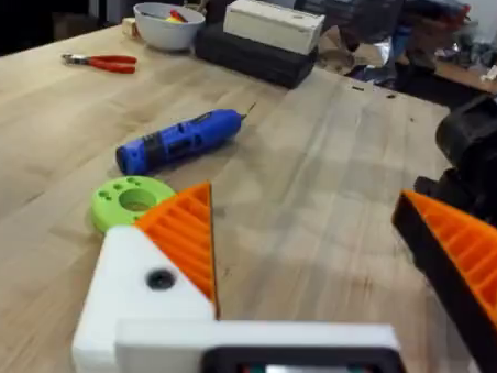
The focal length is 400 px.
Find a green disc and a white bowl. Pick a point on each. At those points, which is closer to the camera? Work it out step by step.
Green disc: pixel (124, 197), depth ~ 41.6 cm
White bowl: pixel (166, 35), depth ~ 82.2 cm
Comparison: 41.6 < 82.2
Closer: green disc
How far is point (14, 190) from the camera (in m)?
0.418
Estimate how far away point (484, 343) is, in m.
0.110
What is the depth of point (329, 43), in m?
1.457
